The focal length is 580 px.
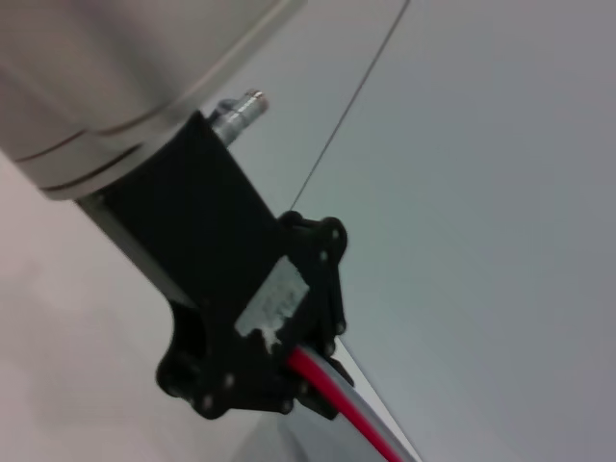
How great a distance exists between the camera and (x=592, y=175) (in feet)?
1.152

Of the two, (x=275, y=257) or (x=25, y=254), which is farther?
(x=25, y=254)

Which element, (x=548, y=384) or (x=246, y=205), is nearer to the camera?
(x=246, y=205)

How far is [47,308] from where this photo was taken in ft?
1.029

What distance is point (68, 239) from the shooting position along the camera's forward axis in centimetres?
34.5

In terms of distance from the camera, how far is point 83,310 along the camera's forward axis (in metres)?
0.319

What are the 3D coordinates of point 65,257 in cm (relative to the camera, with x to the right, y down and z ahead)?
(-14.3, 1.4, 33.7)

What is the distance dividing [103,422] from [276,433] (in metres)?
0.086

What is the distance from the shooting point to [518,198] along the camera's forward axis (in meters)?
0.384

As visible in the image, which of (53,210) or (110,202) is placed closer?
(110,202)

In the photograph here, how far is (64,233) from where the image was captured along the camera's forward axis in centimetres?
34.8

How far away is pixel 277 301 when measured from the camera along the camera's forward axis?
15.9cm

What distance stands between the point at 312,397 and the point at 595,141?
0.263 metres

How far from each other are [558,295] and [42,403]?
0.964 feet

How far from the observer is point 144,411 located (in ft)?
0.966

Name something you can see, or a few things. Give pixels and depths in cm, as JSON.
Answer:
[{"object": "red strip", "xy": [332, 400], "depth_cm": 17.2}]

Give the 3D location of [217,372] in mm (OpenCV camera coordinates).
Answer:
(-25, 36, 151)
